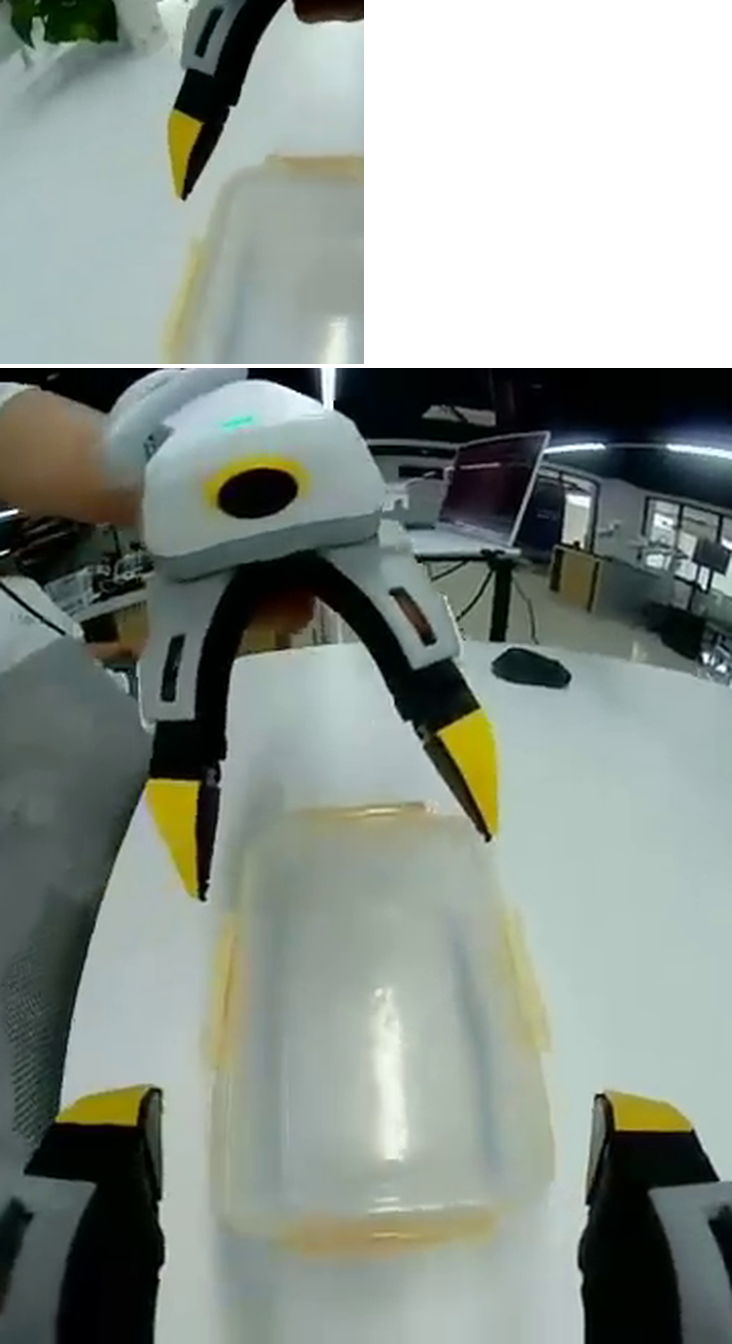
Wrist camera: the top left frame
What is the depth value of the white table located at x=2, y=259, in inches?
14
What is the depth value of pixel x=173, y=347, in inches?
9
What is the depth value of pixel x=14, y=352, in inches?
11
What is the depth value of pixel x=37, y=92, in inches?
27
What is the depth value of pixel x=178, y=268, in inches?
11
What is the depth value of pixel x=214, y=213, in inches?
12
